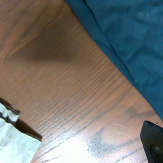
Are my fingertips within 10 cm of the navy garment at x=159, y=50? no
